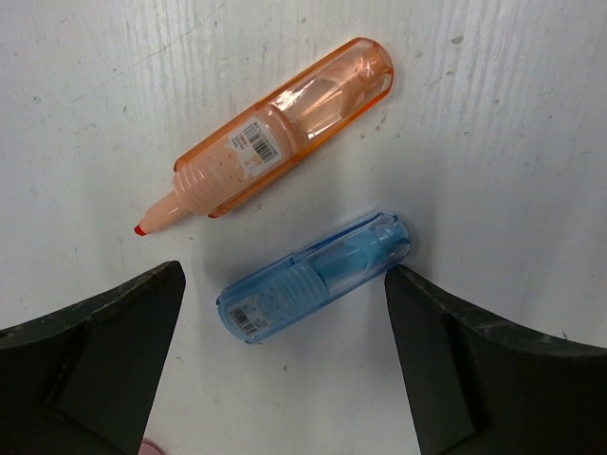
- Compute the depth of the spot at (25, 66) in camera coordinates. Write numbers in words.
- Six inches
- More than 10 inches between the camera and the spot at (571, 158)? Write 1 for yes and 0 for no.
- 0
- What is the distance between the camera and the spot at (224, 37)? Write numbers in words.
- Five inches
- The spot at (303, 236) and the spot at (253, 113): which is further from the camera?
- The spot at (303, 236)
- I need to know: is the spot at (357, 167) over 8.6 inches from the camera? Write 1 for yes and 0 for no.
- 0
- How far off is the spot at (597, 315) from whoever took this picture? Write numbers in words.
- Six inches
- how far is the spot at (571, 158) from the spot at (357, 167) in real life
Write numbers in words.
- Three inches
